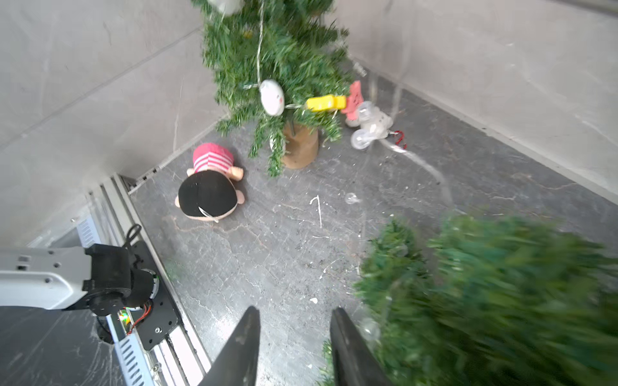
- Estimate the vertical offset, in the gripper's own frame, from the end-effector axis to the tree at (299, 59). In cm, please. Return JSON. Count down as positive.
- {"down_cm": -10.8}
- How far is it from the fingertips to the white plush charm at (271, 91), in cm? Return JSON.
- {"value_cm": 26.3}
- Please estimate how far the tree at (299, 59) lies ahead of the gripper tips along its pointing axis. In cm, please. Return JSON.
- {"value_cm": 26.2}
